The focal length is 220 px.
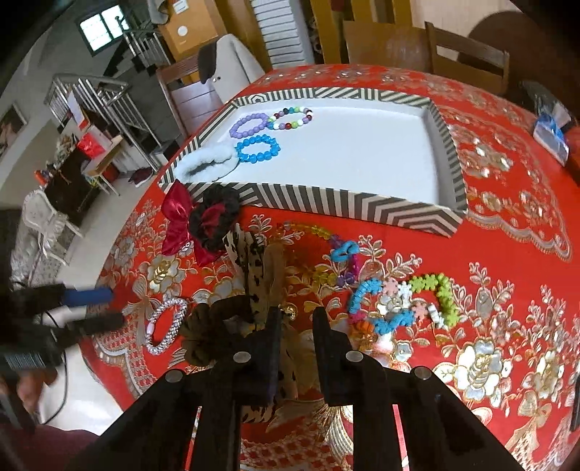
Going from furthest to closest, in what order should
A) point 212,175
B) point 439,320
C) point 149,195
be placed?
point 149,195
point 212,175
point 439,320

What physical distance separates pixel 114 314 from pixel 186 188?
0.147 meters

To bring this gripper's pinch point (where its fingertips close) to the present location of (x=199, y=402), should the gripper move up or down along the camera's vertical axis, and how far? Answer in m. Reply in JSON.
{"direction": "down", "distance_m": 0.017}

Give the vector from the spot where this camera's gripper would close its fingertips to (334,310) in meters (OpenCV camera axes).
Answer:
(0.030, 0.003, 0.030)

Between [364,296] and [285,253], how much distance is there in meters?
0.075

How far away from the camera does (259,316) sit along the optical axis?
0.148 meters

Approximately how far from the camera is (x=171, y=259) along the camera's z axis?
218 mm

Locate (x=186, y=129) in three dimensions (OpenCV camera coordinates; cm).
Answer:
(-50.8, -61.2, 85.8)

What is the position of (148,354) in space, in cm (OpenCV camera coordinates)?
(-14.1, 9.5, 17.1)

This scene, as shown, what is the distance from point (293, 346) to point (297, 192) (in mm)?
120

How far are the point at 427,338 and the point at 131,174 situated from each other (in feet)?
9.853

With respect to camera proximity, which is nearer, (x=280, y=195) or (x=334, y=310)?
(x=334, y=310)

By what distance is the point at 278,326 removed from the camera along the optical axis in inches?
3.96

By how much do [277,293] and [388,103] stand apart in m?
0.311

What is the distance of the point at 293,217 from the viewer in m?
0.206

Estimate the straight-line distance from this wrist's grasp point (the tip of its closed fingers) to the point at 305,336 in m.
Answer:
0.034

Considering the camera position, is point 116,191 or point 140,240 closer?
point 140,240

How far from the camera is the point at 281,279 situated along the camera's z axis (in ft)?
0.564

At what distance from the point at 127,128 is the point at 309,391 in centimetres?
239.7

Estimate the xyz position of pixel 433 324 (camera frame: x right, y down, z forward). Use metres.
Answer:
(0.103, 0.049, 0.136)

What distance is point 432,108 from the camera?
0.212 m

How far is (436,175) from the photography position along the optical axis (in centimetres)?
19.2

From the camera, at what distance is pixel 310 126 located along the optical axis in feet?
0.893

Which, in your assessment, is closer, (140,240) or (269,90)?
(140,240)

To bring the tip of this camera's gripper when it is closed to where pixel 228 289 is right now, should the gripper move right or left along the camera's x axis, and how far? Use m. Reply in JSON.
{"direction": "left", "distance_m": 0.056}

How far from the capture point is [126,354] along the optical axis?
17.5cm

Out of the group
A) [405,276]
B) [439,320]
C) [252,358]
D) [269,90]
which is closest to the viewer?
[252,358]
